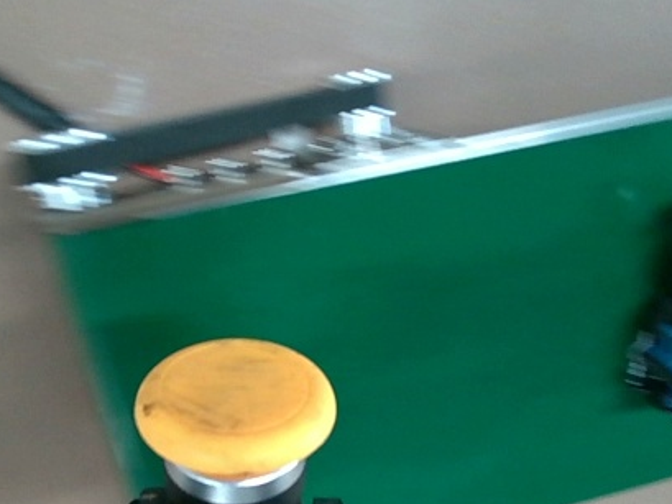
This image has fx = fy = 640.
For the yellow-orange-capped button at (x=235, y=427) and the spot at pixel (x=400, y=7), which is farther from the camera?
The spot at pixel (x=400, y=7).
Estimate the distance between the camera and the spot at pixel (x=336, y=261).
8 inches.
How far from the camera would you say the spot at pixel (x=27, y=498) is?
11 inches.
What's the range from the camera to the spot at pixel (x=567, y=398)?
10 inches.
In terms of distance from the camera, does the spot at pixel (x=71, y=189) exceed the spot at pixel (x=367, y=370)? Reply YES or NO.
NO.
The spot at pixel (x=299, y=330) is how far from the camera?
8 inches.
